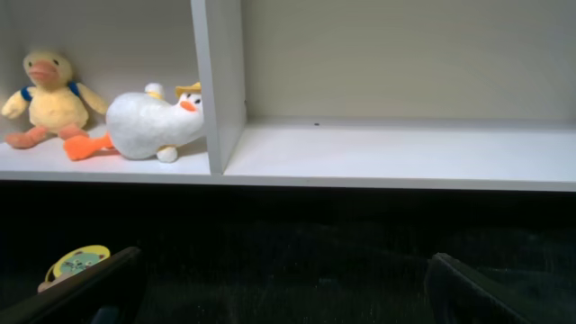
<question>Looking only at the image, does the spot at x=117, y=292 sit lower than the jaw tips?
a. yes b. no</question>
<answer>a. yes</answer>
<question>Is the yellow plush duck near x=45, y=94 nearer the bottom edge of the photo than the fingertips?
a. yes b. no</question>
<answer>b. no</answer>
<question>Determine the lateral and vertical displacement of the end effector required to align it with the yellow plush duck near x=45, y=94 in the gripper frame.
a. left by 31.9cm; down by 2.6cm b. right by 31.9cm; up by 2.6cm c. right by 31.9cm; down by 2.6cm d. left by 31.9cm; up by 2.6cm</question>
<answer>a. left by 31.9cm; down by 2.6cm</answer>
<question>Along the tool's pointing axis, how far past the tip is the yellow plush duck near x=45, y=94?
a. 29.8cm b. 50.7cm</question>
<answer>a. 29.8cm</answer>
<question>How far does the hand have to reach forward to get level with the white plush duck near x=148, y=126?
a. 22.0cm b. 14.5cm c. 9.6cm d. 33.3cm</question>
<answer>a. 22.0cm</answer>
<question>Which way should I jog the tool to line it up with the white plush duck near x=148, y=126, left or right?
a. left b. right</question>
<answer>a. left</answer>
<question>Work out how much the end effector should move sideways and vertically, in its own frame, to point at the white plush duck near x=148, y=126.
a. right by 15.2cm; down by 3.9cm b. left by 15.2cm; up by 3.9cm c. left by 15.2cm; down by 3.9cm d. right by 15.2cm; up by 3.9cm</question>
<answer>c. left by 15.2cm; down by 3.9cm</answer>
